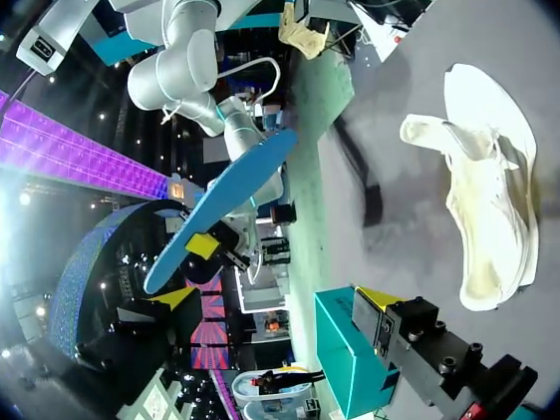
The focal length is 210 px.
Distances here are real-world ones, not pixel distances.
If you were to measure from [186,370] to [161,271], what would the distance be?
26.316 ft

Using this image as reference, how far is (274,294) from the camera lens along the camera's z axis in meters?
6.328

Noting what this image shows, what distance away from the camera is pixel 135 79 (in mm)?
278

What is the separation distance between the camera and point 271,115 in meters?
5.697

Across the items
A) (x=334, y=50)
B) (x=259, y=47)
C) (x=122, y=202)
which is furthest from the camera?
(x=122, y=202)

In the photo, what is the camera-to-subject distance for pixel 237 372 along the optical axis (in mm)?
5513

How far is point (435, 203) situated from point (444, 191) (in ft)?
0.104

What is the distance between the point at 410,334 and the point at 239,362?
7689mm

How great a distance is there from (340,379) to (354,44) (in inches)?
99.78

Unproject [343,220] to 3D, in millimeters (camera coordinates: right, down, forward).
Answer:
(230, 39, 747)

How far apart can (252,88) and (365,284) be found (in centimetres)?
552.6

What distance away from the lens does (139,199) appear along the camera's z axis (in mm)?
4886

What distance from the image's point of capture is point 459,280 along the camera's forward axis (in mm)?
232

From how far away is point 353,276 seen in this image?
0.688 meters

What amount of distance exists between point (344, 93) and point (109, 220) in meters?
5.309

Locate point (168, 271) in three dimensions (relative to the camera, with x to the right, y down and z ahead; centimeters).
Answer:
(-13.2, 7.2, 21.8)

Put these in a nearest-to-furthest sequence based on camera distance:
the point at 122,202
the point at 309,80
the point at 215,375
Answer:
the point at 309,80 → the point at 122,202 → the point at 215,375

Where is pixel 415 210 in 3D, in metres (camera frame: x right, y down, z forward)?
(0.266, 0.001, 0.356)

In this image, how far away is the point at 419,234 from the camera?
0.346 meters

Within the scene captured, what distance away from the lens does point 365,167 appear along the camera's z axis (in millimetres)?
542

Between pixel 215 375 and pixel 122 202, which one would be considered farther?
pixel 215 375

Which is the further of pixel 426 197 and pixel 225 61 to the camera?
pixel 225 61

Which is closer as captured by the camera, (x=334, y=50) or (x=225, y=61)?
(x=334, y=50)
